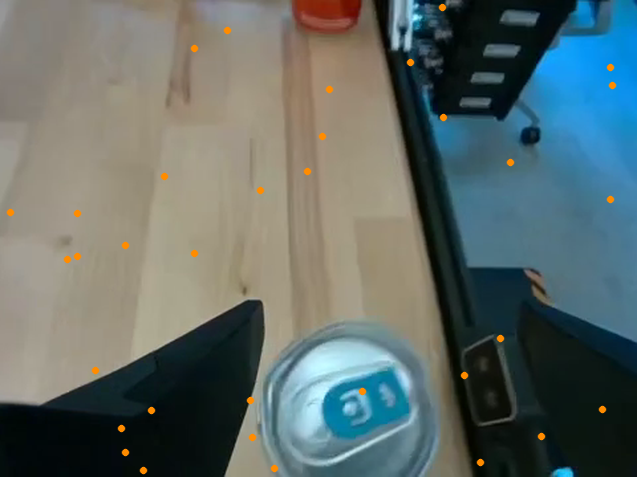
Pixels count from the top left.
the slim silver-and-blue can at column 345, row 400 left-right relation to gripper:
left
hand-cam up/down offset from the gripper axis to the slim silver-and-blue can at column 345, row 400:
down by 1.2 inches
